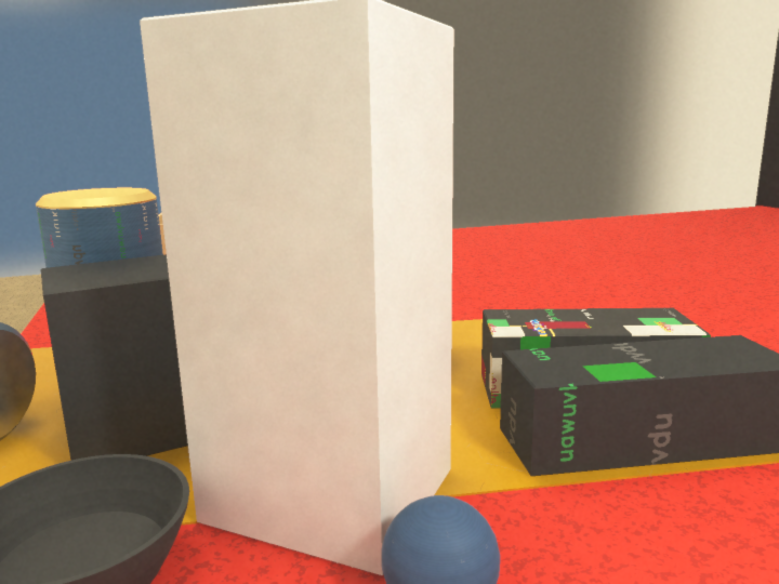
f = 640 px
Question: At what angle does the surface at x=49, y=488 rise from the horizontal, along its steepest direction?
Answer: 68 deg

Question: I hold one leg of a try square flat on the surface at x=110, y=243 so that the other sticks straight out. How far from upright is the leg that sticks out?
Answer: 90 deg

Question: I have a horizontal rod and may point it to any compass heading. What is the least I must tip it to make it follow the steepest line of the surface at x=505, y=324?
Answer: 0 deg

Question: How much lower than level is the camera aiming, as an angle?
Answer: 15 deg

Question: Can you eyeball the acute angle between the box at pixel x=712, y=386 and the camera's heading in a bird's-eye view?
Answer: 83 deg

